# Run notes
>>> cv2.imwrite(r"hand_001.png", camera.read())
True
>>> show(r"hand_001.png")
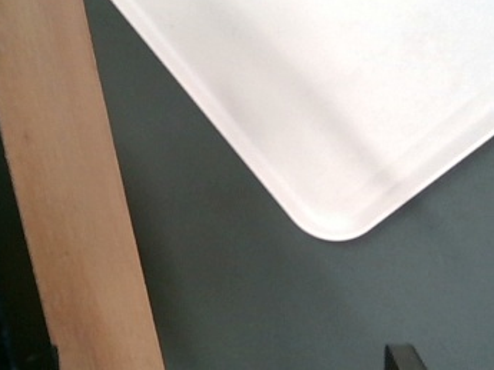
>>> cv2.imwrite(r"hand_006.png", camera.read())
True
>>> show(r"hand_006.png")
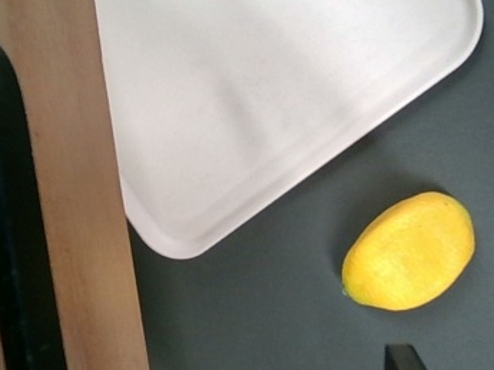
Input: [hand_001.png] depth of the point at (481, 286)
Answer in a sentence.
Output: The distance from the camera to the point at (481, 286) is 34 centimetres.
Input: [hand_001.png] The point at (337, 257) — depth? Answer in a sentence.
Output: Looking through the camera, the point at (337, 257) is about 37 centimetres away.
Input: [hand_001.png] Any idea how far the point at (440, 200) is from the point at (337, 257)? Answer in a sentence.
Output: The actual distance between the point at (440, 200) and the point at (337, 257) is close to 8 centimetres.
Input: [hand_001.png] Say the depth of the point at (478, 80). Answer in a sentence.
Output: The range from the camera to the point at (478, 80) is 32 centimetres.
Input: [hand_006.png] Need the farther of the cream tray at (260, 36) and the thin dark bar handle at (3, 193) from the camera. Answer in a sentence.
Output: Out of the cream tray at (260, 36) and the thin dark bar handle at (3, 193), the one further from the camera is the cream tray.
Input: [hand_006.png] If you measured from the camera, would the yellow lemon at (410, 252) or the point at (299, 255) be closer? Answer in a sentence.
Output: In the comparison between the yellow lemon at (410, 252) and the point at (299, 255), the closer to the camera is the yellow lemon at (410, 252).
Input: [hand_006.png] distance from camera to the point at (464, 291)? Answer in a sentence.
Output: In camera coordinates, the point at (464, 291) has a depth of 34 centimetres.
